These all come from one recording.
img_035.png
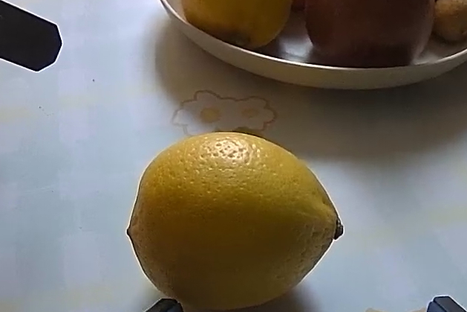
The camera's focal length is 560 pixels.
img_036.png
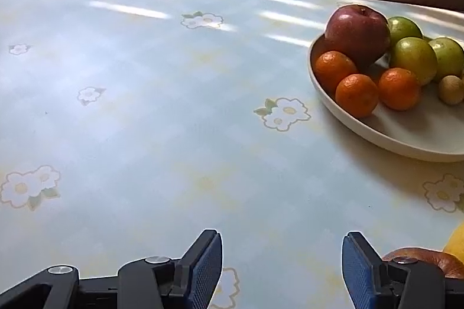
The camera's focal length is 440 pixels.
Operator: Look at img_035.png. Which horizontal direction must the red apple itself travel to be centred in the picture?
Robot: left
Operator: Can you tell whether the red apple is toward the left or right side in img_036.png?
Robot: right
